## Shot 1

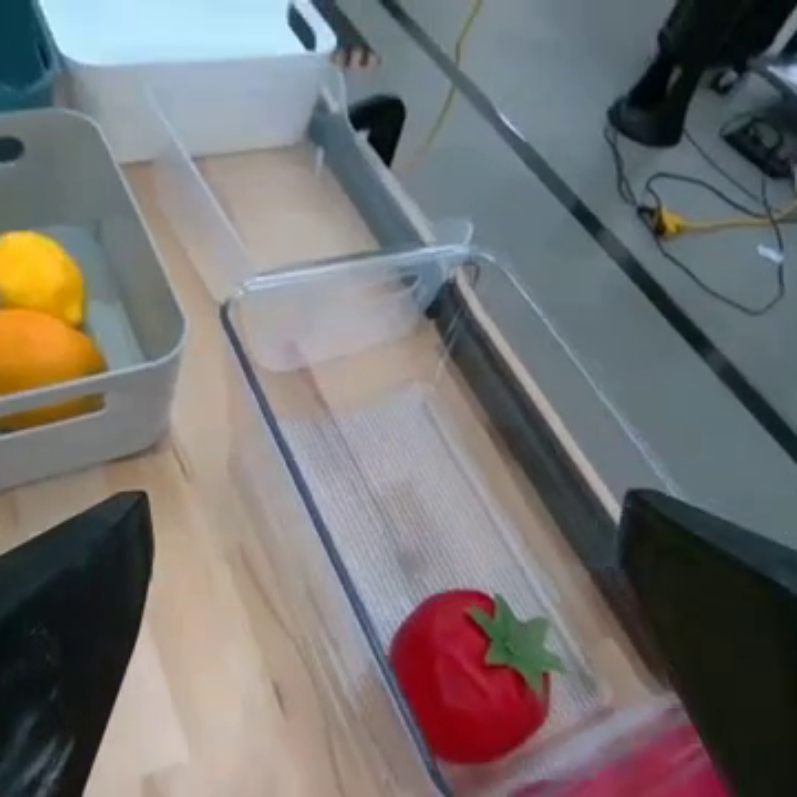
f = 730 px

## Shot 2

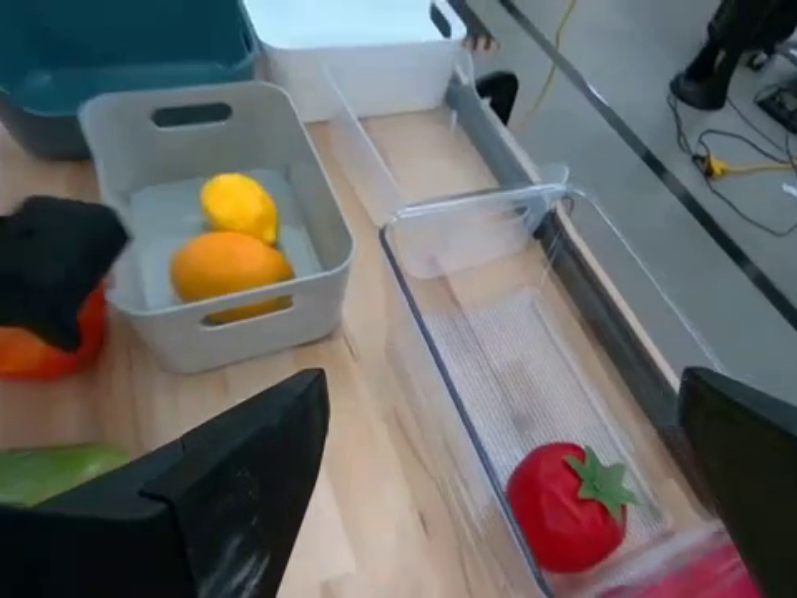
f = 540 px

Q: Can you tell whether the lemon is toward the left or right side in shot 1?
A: left
